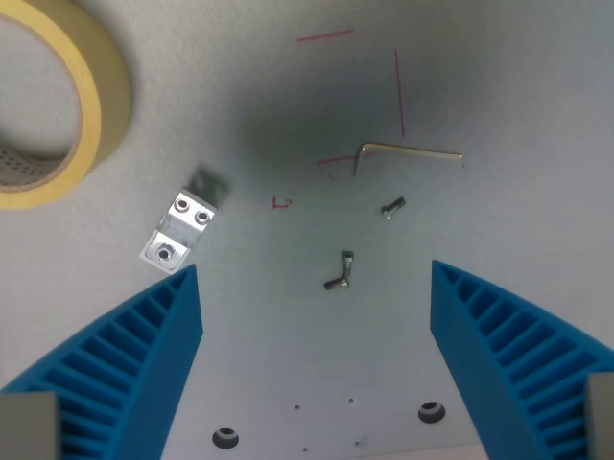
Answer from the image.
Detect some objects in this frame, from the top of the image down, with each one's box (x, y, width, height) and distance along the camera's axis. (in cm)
- yellow masking tape roll: [0, 0, 131, 209]; 26.1 cm
- silver metal bracket: [140, 189, 77, 85]; 30.3 cm
- small metal screw: [381, 197, 25, 22]; 33.2 cm
- small metal screw: [174, 198, 16, 15]; 30.1 cm
- small metal screw: [342, 251, 12, 28]; 34.3 cm
- small metal screw: [324, 276, 25, 14]; 35.0 cm

